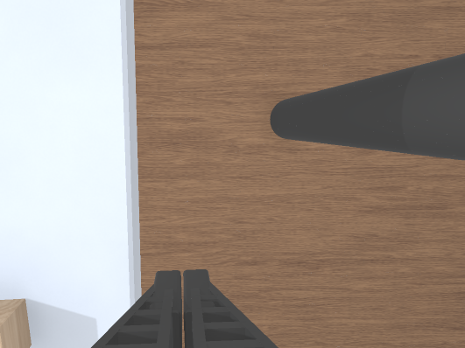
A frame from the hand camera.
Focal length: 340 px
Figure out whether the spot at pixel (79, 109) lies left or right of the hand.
left

